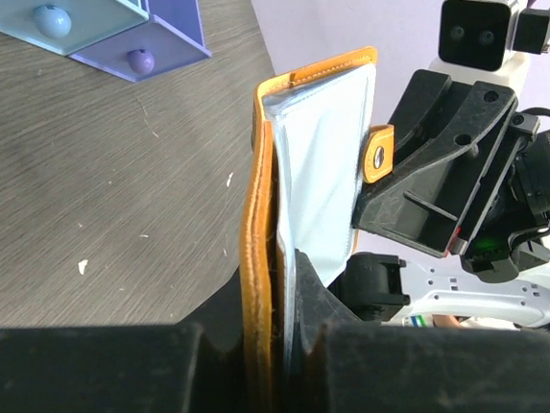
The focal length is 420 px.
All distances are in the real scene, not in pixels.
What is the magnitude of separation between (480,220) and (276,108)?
0.184m

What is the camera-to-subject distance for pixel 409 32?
0.637m

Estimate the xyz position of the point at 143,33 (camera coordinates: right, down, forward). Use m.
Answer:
(-0.088, -0.117, 0.279)

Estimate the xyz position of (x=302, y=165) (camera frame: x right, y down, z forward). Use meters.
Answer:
(0.009, -0.012, 0.126)

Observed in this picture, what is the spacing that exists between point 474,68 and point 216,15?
375 mm

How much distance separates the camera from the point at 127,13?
0.253 metres

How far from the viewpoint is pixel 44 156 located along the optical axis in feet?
0.866

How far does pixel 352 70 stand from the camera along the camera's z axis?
0.140m

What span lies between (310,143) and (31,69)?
0.750ft

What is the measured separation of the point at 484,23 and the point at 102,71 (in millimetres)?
272

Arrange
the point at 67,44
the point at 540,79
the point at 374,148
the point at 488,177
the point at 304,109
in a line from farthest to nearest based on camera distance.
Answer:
1. the point at 540,79
2. the point at 67,44
3. the point at 488,177
4. the point at 374,148
5. the point at 304,109

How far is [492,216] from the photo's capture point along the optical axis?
311 millimetres

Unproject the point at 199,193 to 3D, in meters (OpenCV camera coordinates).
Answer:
(-0.076, -0.013, 0.420)

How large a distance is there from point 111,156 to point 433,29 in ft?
1.750

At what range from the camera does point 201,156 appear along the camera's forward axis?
0.436 m

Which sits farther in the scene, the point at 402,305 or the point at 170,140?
the point at 402,305

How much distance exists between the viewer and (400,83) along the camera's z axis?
2.209 ft

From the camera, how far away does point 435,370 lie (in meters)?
0.031

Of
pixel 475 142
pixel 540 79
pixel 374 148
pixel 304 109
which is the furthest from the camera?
pixel 540 79

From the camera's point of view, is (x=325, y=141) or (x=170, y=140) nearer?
(x=325, y=141)

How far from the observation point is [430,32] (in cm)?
63.0

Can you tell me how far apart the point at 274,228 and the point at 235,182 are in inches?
16.13

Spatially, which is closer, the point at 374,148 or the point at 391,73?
the point at 374,148
